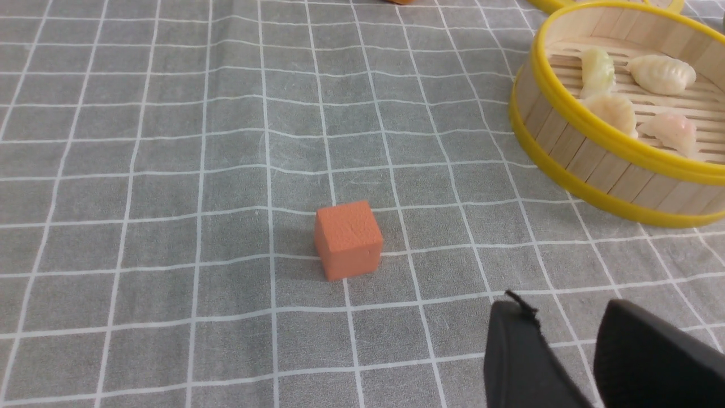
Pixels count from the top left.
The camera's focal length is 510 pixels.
distance camera to pixel (481, 101) = 0.472 meters
farther target (pixel (447, 280), pixel (7, 383)) = Pixel (447, 280)
point-to-point distance pixel (706, 107)–pixel (481, 101) = 0.204 meters
depth to pixel (265, 190) = 0.373 meters
pixel (18, 383)–pixel (7, 383) distance = 0.006 meters
deeper object, pixel (706, 107) vs pixel (18, 383) = Pixel (706, 107)
3D dist pixel (274, 338) to pixel (265, 190) = 0.115 meters
estimated depth of pixel (274, 338) = 0.305 meters
